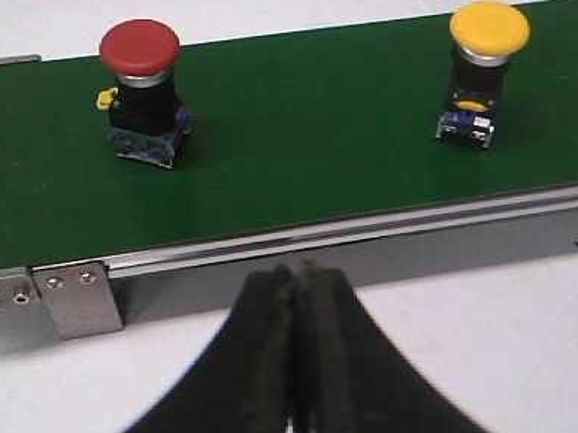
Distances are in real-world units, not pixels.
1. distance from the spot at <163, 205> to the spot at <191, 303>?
73 millimetres
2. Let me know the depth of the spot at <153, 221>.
373 millimetres
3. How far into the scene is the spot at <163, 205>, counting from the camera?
379 millimetres
